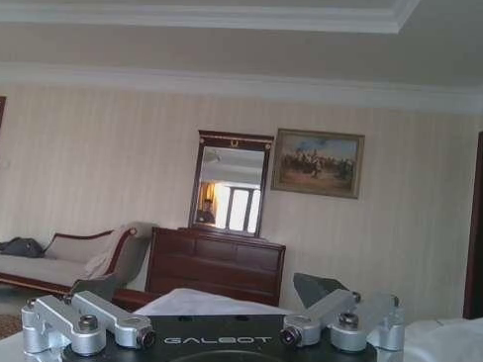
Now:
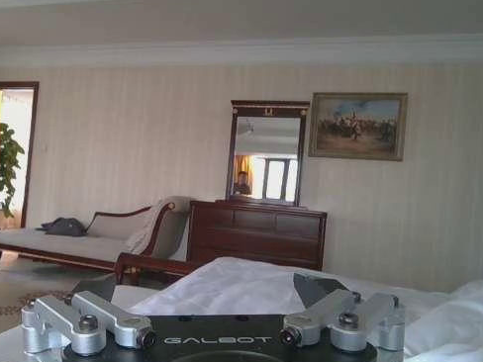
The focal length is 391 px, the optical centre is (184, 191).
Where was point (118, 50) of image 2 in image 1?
[89, 73]
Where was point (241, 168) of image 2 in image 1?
[206, 196]
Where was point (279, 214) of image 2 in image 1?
[240, 244]
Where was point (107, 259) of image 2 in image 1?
[64, 283]
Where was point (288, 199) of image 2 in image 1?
[250, 230]
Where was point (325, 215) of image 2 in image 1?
[284, 248]
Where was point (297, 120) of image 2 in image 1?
[261, 153]
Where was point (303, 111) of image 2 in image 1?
[267, 145]
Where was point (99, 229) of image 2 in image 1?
[57, 252]
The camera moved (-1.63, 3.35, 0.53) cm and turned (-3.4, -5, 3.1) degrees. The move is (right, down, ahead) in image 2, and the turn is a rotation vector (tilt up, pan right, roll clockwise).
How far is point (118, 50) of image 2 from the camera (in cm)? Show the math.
Same point in image 1: (89, 73)
Lens distortion: small
Without the rotation = (89, 73) rotated by (3.4, 5, -3.1) degrees = (116, 54)
Disparity in y = 54 - 50 = 4 px, too small to triangulate
Depth by eye ≈ 405.8 cm
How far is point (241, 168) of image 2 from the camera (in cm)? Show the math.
Same point in image 1: (206, 196)
Lens distortion: small
Without the rotation = (206, 196) rotated by (3.4, 5, -3.1) degrees = (240, 171)
Disparity in y = 171 - 168 = 3 px, too small to triangulate
Depth by eye ≈ 363.9 cm
